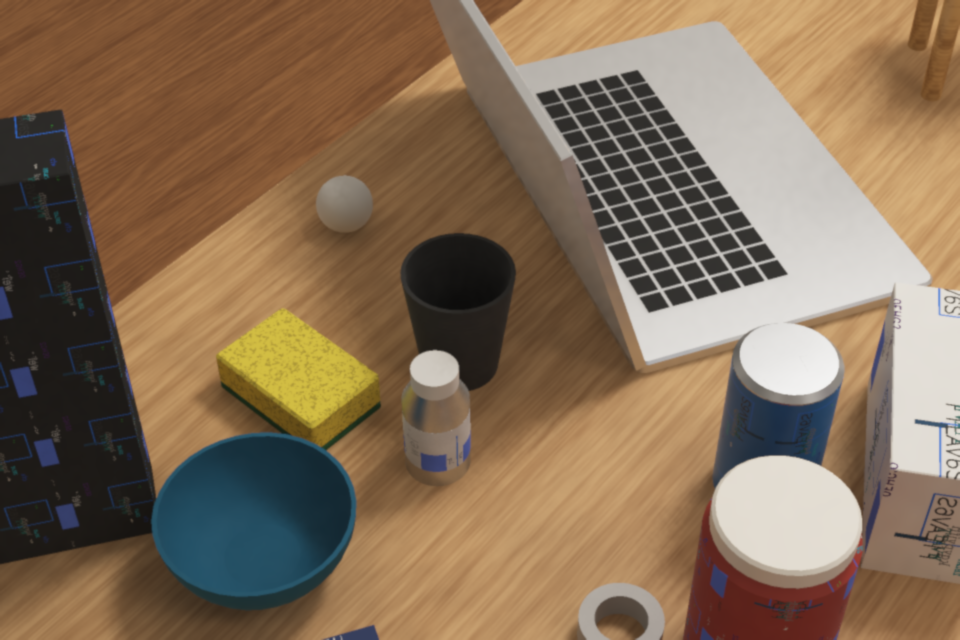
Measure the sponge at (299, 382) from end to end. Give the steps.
Actual size ≈ 10.1 cm
Edges: (239, 339), (358, 424)
Size in pixels = √((358 − 239)² + (424 − 339)²) = 146 px
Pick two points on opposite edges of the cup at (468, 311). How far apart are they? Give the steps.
Actual size ≈ 6.8 cm
Edges: (406, 299), (506, 319)
Size in pixels = √((506 − 406)² + (319 − 299)²) = 102 px
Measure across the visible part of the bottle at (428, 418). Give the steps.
Actual size ≈ 4.1 cm
Edges: (403, 419), (469, 417)
Size in pixels = √((469 − 403)² + (419 − 417)²) = 66 px
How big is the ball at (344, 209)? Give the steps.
Actual size ≈ 4.2 cm
Edges: (344, 176), (344, 232)
Size in pixels = 232 − 176 = 56 px
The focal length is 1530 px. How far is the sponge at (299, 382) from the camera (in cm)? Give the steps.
Distance = focal length × actual size / size in pixels = 1530 × 10.1 / 146 = 105.8 cm
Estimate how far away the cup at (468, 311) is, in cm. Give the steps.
Distance = focal length × actual size / size in pixels = 1530 × 6.8 / 102 = 102.0 cm
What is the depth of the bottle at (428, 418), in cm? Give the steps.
Distance = focal length × actual size / size in pixels = 1530 × 4.1 / 66 = 95.0 cm
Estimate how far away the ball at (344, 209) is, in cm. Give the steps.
Distance = focal length × actual size / size in pixels = 1530 × 4.2 / 56 = 114.8 cm
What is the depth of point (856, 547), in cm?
79.2
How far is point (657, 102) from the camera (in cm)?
125.7
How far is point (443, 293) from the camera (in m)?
1.061
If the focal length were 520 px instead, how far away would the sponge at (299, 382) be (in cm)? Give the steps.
Distance = focal length × actual size / size in pixels = 520 × 10.1 / 146 = 36.0 cm
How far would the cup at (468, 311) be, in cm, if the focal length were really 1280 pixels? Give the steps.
Distance = focal length × actual size / size in pixels = 1280 × 6.8 / 102 = 85.3 cm
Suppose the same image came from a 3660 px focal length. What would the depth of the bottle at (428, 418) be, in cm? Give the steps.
Distance = focal length × actual size / size in pixels = 3660 × 4.1 / 66 = 227.4 cm
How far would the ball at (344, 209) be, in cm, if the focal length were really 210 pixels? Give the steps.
Distance = focal length × actual size / size in pixels = 210 × 4.2 / 56 = 15.8 cm
